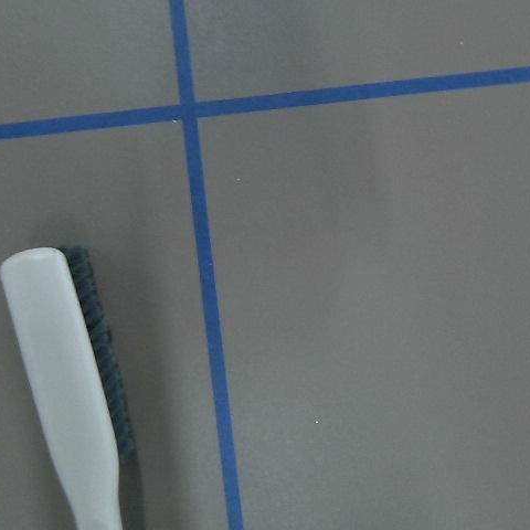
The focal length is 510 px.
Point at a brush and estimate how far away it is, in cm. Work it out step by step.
Location: (61, 326)
Endpoints: (34, 400), (121, 377)
Apparent size = sqrt((121 - 34)^2 + (400 - 377)^2) = 90 px
Real size ≈ 5.5 cm
Depth = focal length * real size / apparent size = 510 * 5.5 / 90 = 31.2 cm
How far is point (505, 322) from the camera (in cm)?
34.3
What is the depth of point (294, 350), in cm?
34.2
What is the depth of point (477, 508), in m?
0.34
